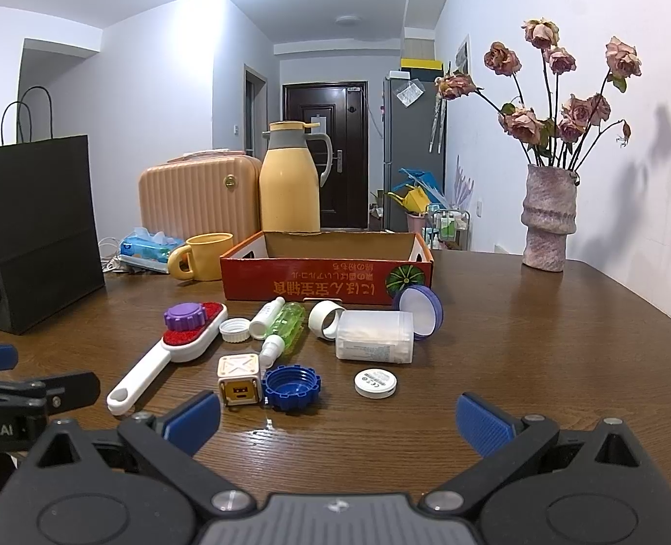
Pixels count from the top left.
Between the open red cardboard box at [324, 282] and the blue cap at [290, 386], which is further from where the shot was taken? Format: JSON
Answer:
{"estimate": "open red cardboard box"}
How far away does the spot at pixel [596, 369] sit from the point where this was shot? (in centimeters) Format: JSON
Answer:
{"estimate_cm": 35}
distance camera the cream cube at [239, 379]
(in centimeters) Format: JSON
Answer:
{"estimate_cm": 31}
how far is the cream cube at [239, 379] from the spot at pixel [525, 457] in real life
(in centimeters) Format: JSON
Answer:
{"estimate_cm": 28}
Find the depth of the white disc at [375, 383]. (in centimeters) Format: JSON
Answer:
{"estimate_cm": 34}
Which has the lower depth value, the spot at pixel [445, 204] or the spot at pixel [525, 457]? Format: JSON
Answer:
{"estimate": "spot at pixel [525, 457]"}
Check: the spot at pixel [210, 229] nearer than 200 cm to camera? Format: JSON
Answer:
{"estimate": true}
